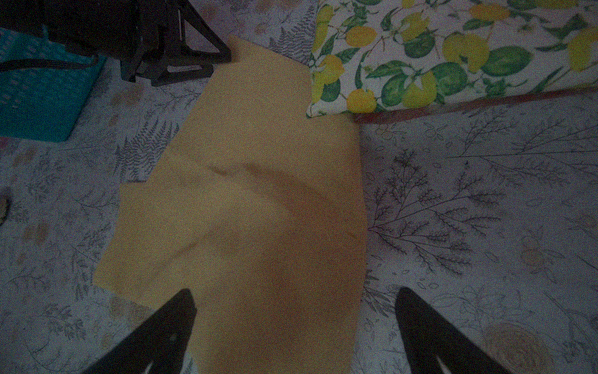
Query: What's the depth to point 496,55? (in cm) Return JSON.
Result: {"value_cm": 13.4}
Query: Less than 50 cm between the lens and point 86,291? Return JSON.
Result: {"value": true}
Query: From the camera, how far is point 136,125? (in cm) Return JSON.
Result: {"value_cm": 33.3}
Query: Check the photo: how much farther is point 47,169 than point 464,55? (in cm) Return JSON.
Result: {"value_cm": 24.7}
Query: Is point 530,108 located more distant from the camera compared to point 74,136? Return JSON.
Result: {"value": false}
